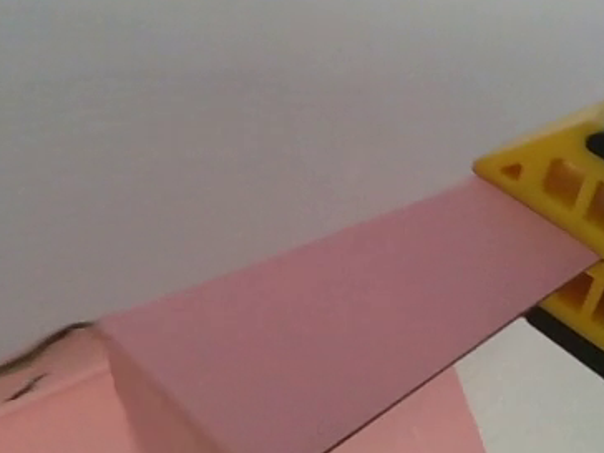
> does the camera sit more than 7 in from the surface at (103, 19)
A. No B. Yes
B.
> does the camera sit more than 6 in from the surface at (309, 5)
A. No B. Yes
B.
> does the camera sit more than 2 in from the surface at (194, 420)
A. No B. Yes
B.
> does the camera sit more than 6 in from the surface at (72, 38)
A. Yes B. No
A.
> does the camera sit more than 4 in from the surface at (239, 35)
A. Yes B. No
A.
> does the camera sit more than 5.1 in from the surface at (354, 105)
A. No B. Yes
B.
